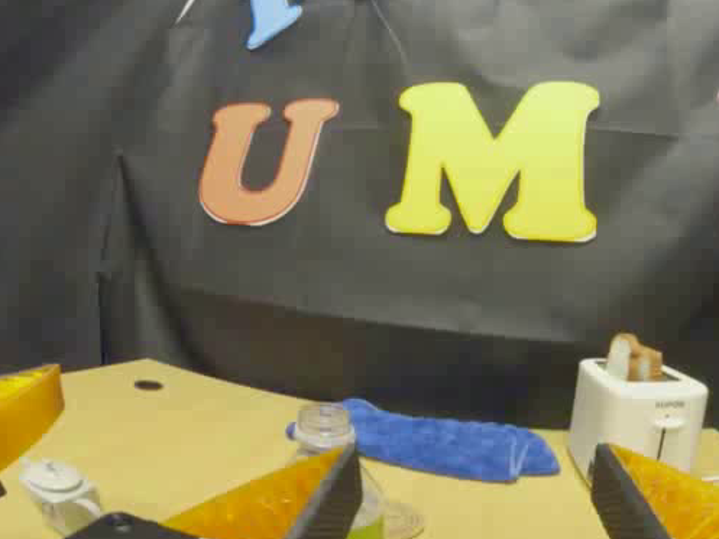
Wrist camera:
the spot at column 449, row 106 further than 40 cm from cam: Yes
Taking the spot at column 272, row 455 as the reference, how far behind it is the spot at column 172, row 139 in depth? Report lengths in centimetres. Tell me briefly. By about 54.3 cm.
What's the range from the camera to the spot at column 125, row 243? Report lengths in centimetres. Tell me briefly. 113.2 cm, roughly.
